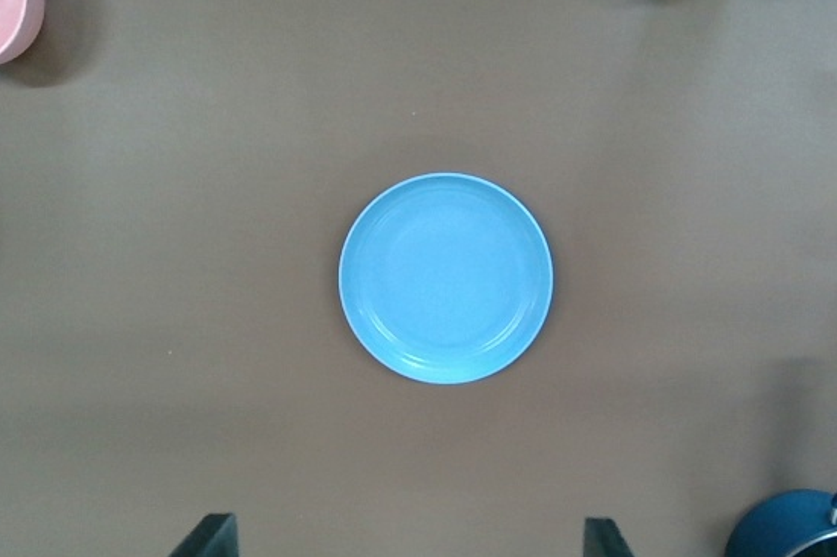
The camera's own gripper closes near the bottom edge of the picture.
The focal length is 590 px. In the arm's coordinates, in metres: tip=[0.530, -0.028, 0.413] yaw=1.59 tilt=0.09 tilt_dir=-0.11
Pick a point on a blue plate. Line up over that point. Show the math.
Blue plate: pixel (445, 263)
Going straight down, the gripper lands at: (444, 290)
Offset right in the picture ≈ 0.002 m
Offset up in the picture ≈ 0.027 m
Picture right, in the arm's axes = (cos(yaw), sin(yaw)) = (cos(1.59), sin(1.59)) = (-0.019, 1.000)
Picture up, in the arm's axes = (-sin(yaw), cos(yaw)) = (-1.000, -0.019)
Move = offset right * picture right + offset up * picture up = 0.002 * (-0.019, 1.000) + 0.027 * (-1.000, -0.019) = (-0.027, 0.001) m
New position = tip + move = (0.530, -0.028) + (-0.027, 0.001) = (0.503, -0.027) m
Length of the move = sqrt((-0.027)^2 + 0.001^2) = 0.027 m
Lined up before moving (within 0.02 m)? 0.027 >= 0.02, so no
